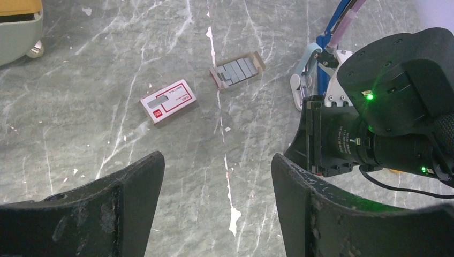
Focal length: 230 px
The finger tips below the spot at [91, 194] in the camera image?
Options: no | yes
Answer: no
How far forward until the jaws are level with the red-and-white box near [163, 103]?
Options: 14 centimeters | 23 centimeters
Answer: 14 centimeters
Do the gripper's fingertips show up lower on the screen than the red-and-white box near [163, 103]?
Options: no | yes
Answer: yes
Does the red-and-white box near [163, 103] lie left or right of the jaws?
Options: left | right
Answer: left
